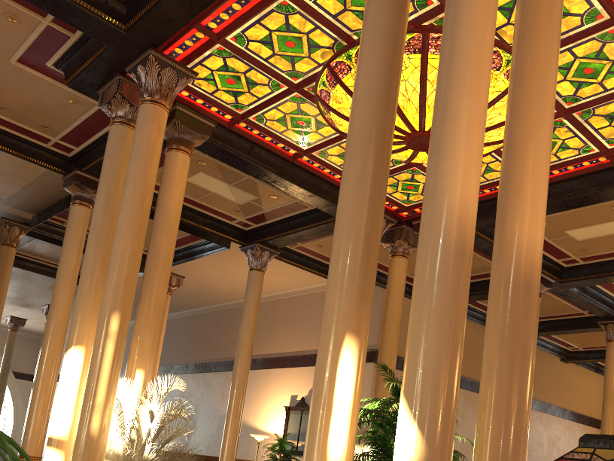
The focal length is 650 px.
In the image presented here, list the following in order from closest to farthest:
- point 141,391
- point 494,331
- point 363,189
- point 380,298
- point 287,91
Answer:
1. point 494,331
2. point 363,189
3. point 141,391
4. point 287,91
5. point 380,298

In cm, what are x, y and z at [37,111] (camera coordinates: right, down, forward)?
(-422, -178, 1101)

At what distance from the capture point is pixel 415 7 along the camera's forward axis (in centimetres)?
759

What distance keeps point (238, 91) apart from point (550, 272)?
804 centimetres

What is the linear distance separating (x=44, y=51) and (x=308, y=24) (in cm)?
373

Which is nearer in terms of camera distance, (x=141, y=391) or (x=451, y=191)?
(x=451, y=191)

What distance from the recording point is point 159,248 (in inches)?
357

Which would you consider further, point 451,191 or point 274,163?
point 274,163

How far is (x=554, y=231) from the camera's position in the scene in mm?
12511

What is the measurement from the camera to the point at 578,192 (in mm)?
10381

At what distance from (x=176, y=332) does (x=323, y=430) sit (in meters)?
20.0

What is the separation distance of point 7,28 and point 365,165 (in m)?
6.25

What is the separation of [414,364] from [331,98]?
18.8 ft

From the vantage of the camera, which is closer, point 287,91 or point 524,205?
point 524,205

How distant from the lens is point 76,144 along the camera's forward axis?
11.9m

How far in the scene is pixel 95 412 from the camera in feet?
23.5

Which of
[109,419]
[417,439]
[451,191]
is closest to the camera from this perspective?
[417,439]

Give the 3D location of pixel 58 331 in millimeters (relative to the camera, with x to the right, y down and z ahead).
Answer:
(-4254, 1715, 11300)

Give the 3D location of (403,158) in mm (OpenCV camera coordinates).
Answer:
(1367, -1002, 9720)

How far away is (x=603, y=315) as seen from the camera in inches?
633

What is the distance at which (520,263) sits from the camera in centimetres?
456

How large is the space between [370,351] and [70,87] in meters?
9.25

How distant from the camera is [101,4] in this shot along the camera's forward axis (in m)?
8.11
